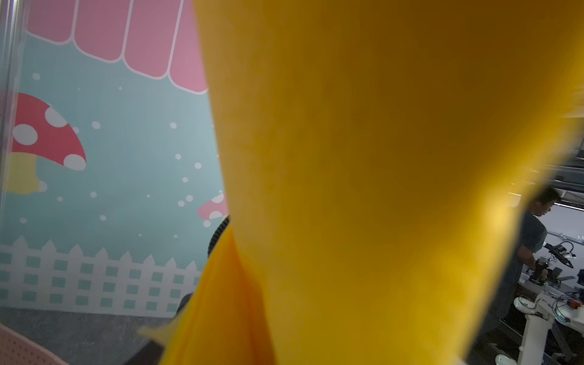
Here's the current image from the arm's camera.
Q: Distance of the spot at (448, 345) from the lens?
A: ~72 mm
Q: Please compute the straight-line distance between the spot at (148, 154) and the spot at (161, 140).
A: ~51 mm
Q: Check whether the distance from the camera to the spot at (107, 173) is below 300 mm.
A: No
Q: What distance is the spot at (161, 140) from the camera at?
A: ~566 mm
